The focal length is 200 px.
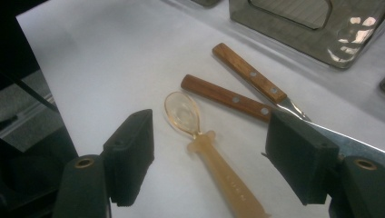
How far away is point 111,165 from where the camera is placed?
0.067m

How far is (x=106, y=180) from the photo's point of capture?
6.2 cm

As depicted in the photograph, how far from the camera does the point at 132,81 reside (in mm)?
235

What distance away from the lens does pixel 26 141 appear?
1.073m

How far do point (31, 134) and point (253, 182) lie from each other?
1337 mm

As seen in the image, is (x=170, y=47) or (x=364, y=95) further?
(x=170, y=47)

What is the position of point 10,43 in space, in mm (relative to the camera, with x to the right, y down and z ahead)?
(-1012, -362, 1094)

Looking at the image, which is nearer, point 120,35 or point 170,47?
point 170,47

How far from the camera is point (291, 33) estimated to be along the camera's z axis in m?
0.198

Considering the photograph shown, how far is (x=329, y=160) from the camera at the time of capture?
6.6 centimetres

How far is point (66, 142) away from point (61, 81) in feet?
0.451

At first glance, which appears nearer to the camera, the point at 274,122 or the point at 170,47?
the point at 274,122

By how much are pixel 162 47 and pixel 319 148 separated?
22.7cm

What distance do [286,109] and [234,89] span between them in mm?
53

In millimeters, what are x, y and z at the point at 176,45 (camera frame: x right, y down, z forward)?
(-20, -81, 253)

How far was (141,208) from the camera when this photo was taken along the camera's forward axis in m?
0.159

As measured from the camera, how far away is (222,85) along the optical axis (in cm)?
20.6
